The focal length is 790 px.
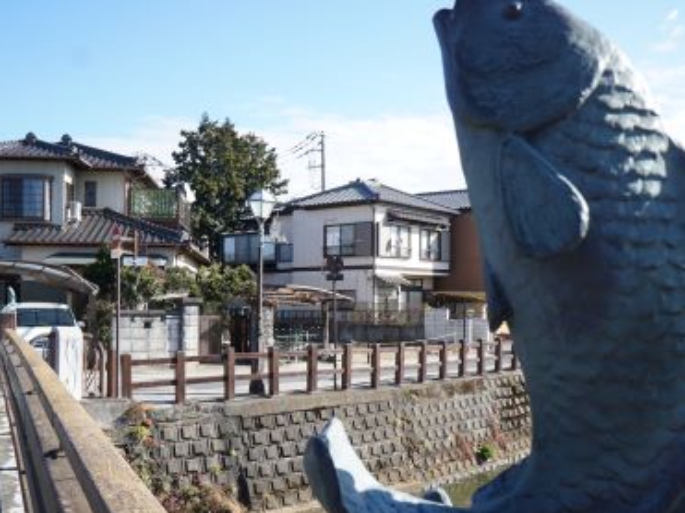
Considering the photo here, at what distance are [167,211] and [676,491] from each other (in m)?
27.7

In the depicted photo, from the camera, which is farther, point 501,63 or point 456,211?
point 456,211

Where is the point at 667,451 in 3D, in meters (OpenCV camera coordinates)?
(0.58, 0.35, 1.41)

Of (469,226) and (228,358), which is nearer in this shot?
(228,358)

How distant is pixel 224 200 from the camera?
36795 millimetres

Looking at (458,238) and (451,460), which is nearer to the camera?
(451,460)

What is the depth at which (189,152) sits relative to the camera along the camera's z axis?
36.5 meters

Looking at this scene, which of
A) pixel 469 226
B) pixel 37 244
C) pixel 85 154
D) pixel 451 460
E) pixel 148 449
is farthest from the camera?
pixel 469 226

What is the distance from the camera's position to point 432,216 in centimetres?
3453

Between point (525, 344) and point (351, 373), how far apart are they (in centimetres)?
1466

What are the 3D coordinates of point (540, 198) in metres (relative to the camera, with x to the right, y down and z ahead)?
(0.35, -0.10, 1.44)

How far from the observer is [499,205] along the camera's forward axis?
151 cm

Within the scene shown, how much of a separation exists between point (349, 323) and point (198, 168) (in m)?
12.6

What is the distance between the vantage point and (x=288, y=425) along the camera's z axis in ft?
44.1

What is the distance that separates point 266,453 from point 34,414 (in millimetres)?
8700

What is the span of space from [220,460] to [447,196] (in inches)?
1101

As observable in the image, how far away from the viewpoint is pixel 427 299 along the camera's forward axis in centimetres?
3434

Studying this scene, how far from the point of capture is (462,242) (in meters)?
35.5

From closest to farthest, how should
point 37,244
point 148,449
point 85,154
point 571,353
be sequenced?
1. point 571,353
2. point 148,449
3. point 37,244
4. point 85,154

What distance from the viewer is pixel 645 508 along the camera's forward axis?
1.38m

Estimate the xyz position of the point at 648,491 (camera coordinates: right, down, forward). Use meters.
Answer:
(0.54, 0.41, 1.39)

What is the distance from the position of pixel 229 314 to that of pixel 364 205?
12.5m

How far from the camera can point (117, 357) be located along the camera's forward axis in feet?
40.1
